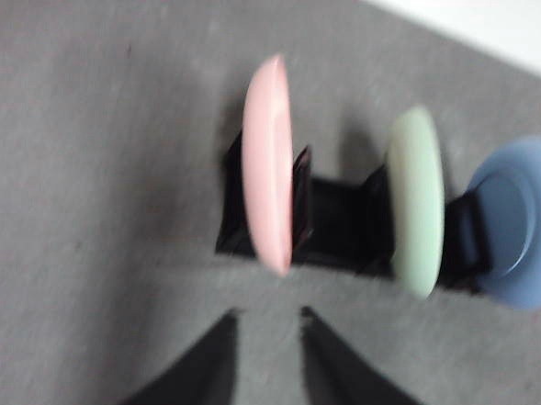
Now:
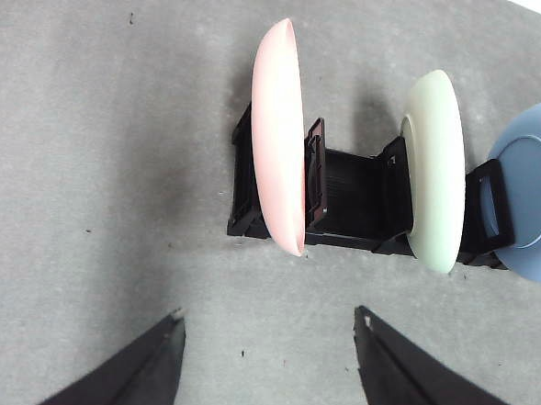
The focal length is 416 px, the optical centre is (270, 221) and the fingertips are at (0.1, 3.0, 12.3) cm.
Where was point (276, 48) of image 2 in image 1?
[268, 83]
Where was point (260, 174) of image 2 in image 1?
[248, 197]
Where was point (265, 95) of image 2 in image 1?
[256, 125]
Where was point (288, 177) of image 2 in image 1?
[276, 201]
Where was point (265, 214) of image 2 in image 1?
[253, 235]
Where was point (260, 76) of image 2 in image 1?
[251, 108]
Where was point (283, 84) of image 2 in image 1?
[273, 115]
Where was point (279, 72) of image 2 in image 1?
[270, 104]
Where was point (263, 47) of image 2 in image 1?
[255, 81]
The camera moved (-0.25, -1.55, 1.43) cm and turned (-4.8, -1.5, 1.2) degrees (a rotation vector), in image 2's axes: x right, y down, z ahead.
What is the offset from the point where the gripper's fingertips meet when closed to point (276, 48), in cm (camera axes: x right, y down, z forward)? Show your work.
In image 1: (268, 83)
Lens distortion: small
Without the rotation = (268, 83) rotated by (4.8, 1.5, -1.2) degrees = (276, 43)
Disparity in y = 43 − 48 = -5 px, too small to triangulate
Estimated depth ≈ 30.3 cm
Right of the camera = (x − centre x) × depth ÷ focal length = (276 − 270) × 30.3 ÷ 416 = 0.4 cm
Down from the camera = (y − centre y) × depth ÷ focal length = (48 − 221) × 30.3 ÷ 416 = -12.6 cm
Offset = (right, down, depth) − fingertips = (0.4, -12.6, 30.3) − (0.1, 3.0, 12.3) = (0.3, -15.6, 18.0) cm
If I closed now, would that point be between the fingertips? no
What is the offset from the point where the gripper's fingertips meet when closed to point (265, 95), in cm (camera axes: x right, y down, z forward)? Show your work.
In image 1: (256, 125)
Lens distortion: small
Without the rotation = (256, 125) rotated by (4.8, 1.5, -1.2) degrees = (264, 88)
Disparity in y = 88 − 95 = -7 px, too small to triangulate
Estimated depth ≈ 28.8 cm
Right of the camera = (x − centre x) × depth ÷ focal length = (265 − 270) × 28.8 ÷ 416 = -0.3 cm
Down from the camera = (y − centre y) × depth ÷ focal length = (95 − 221) × 28.8 ÷ 416 = -8.7 cm
Offset = (right, down, depth) − fingertips = (-0.3, -8.7, 28.8) − (0.1, 3.0, 12.3) = (-0.4, -11.7, 16.5) cm
If I closed now, would that point be between the fingertips? no
